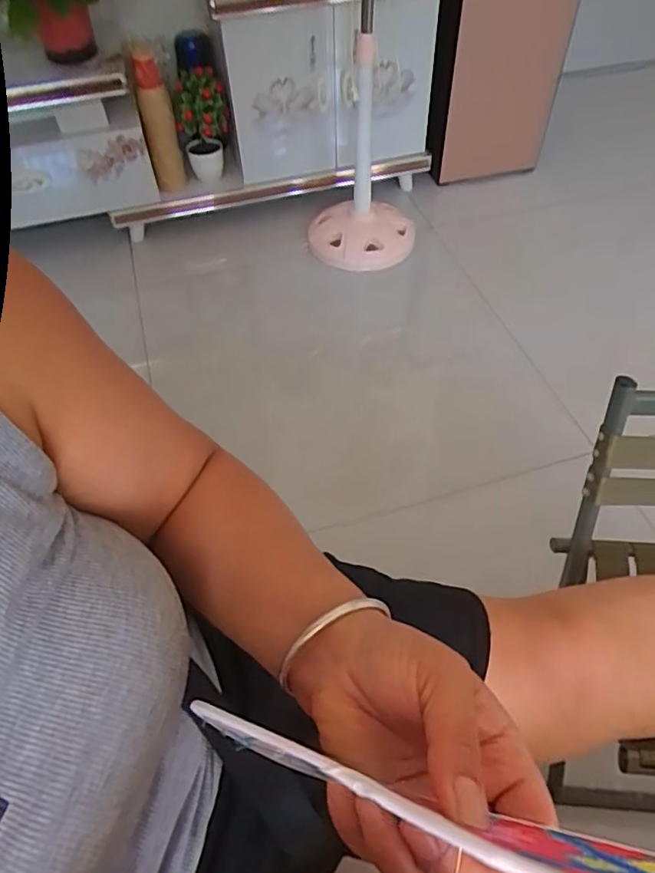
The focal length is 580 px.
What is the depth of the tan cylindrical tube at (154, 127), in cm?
135.3
